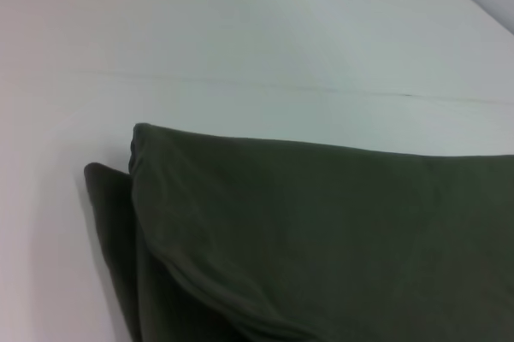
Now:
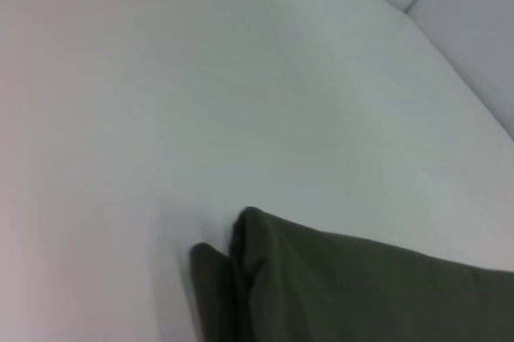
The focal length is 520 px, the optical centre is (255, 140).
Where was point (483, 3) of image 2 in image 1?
out of view
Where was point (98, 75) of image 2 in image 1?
[59, 121]
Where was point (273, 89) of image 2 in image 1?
[257, 75]
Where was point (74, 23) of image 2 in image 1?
[25, 68]
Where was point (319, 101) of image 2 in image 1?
[310, 73]
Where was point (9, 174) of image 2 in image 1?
out of view
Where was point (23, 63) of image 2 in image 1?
out of view
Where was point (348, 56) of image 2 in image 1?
[336, 10]
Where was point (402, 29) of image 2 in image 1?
out of view
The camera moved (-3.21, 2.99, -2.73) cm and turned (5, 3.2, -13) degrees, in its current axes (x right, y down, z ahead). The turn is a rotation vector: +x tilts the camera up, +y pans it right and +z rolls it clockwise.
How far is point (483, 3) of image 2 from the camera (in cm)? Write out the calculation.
Same point in image 1: out of view, so can't triangulate
Depth ≈ 107.0 cm
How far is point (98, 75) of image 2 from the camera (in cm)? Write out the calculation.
Same point in image 1: (59, 121)
Lens distortion: small
Without the rotation = (59, 121) rotated by (-5, -3.2, 13) degrees = (30, 118)
Shift in x = 30 - 98 = -68 px
Pixels from centre = 30 - 255 = -225 px
Depth = (focal length × move right - pixels from centre × move ahead) / shift = (520 × (-3.21) - (-225) × (-2.73)) / (-68) = (-1669.2 - 614.25) / (-68) = -2283.45 / (-68) = 33.6 cm
